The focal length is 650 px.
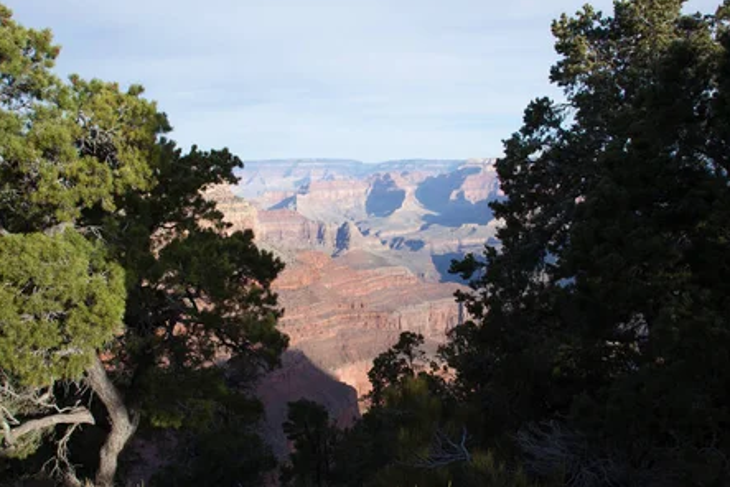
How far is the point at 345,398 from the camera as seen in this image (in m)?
52.2

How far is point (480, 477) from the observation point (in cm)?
798

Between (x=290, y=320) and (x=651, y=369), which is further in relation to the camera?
(x=290, y=320)

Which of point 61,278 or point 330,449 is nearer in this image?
point 61,278

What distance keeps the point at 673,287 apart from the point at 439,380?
10.4m

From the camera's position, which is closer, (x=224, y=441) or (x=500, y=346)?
(x=500, y=346)

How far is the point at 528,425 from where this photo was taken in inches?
414

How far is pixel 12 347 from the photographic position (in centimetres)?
771

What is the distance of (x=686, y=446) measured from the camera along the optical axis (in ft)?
28.6

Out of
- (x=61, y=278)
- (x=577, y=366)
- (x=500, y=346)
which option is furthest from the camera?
(x=500, y=346)

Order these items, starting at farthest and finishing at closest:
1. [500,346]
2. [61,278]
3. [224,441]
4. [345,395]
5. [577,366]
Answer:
[345,395]
[224,441]
[500,346]
[577,366]
[61,278]

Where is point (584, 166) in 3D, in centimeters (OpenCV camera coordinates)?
(438, -152, 1310)

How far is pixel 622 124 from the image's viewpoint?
10730mm

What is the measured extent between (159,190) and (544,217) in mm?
8194

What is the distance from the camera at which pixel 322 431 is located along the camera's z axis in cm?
1838

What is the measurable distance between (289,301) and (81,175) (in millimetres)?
57788

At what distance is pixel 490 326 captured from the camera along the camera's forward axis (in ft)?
47.5

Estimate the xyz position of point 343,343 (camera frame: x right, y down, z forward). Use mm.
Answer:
(-2124, 9879, 63331)

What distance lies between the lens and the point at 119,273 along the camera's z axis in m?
8.48

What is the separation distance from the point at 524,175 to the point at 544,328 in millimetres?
3532

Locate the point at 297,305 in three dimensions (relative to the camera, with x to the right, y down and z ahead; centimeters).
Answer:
(-684, 629, 6498)

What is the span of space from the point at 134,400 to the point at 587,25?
41.8ft

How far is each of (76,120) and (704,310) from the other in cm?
840
